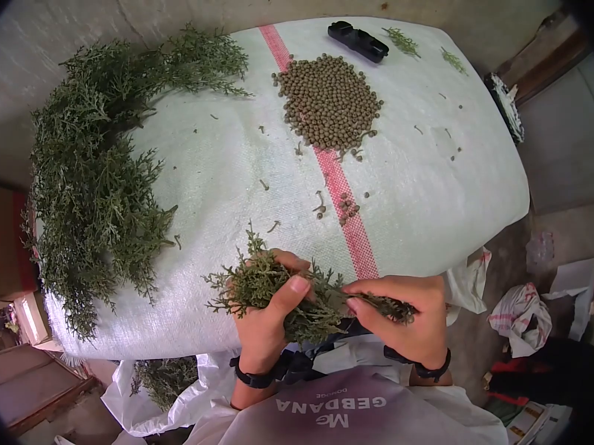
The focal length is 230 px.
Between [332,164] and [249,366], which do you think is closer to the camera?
[249,366]

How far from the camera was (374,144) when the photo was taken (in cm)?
29.8

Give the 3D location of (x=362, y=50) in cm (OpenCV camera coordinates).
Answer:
(12.0, -29.8, 30.3)

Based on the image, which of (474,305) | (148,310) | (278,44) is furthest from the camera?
(474,305)

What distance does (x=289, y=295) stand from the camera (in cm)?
17.3

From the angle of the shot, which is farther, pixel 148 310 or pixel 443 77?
pixel 443 77

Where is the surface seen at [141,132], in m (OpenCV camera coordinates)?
(-0.243, -0.141, 0.276)

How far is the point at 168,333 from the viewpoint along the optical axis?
0.817 feet

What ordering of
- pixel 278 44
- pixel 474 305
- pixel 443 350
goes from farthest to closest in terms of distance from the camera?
pixel 474 305 → pixel 278 44 → pixel 443 350

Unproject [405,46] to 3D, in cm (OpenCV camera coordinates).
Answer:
(22.7, -35.3, 32.1)

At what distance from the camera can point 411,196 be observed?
29.4cm

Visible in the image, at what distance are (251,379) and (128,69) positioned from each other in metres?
0.464

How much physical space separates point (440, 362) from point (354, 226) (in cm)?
21.4

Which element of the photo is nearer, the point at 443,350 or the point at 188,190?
the point at 443,350

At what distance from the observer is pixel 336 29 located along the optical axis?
295 mm

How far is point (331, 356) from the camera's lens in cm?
35.3

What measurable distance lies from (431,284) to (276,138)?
0.823ft

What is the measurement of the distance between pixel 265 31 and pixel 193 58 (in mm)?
144

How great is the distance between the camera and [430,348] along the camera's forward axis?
0.180 m

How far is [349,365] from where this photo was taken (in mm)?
341

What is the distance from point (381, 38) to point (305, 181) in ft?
1.176

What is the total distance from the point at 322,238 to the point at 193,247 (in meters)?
0.161

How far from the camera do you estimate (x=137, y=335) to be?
0.243 metres
